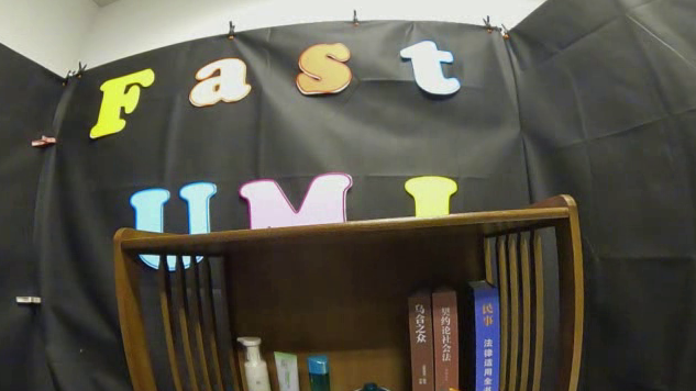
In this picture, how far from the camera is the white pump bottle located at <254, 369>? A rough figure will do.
About 60 centimeters.
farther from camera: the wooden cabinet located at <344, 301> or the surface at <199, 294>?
The wooden cabinet located at <344, 301>.
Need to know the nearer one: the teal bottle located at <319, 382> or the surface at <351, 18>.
The teal bottle located at <319, 382>.
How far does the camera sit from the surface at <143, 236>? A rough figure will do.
About 45 centimeters.
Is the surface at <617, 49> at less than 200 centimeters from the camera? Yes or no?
Yes.
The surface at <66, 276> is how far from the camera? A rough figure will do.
About 105 centimeters.
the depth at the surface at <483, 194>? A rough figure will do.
About 121 centimeters.
